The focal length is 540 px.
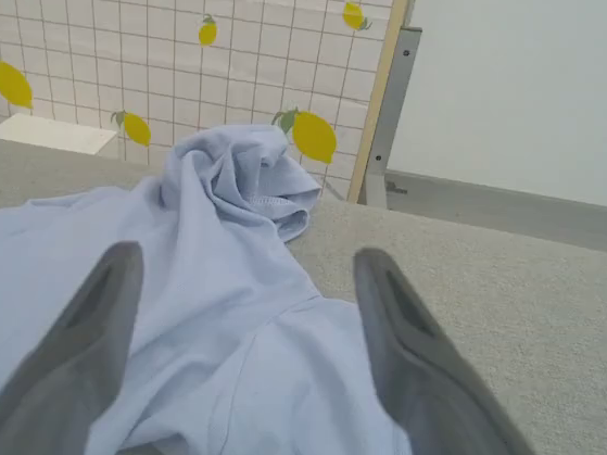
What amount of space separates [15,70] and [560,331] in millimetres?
982

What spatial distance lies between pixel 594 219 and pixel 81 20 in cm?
109.0

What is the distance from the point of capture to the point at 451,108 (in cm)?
109.8

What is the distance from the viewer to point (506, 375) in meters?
0.328

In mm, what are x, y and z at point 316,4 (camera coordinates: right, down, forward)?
(22, -350, 841)

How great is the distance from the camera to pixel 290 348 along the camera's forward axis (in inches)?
11.84

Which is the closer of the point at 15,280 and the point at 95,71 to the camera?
the point at 15,280

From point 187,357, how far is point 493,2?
947mm

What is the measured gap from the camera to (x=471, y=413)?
7.6 cm

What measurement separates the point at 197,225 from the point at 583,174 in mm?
1047

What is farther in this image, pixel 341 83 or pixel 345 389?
pixel 341 83

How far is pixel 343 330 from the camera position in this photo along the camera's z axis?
0.316 meters

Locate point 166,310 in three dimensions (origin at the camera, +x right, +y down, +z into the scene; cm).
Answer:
(-6.5, 4.0, 25.3)

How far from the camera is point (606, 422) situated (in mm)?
315

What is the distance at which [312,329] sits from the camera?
0.309 meters

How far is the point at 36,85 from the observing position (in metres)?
0.961

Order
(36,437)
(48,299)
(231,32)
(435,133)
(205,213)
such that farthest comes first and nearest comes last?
(435,133) > (231,32) > (205,213) > (48,299) > (36,437)

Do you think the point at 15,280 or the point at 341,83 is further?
the point at 341,83

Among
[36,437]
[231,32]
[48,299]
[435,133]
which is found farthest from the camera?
[435,133]

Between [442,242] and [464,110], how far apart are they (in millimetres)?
726

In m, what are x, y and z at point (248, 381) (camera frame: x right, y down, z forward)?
(-0.026, 0.074, 0.259)

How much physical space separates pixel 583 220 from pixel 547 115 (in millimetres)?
260

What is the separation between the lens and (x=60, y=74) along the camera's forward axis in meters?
0.943
